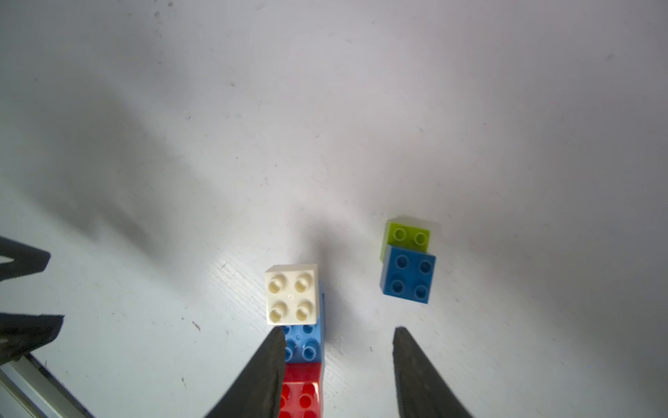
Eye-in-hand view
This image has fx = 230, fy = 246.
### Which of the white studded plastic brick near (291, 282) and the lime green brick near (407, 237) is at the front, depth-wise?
The white studded plastic brick

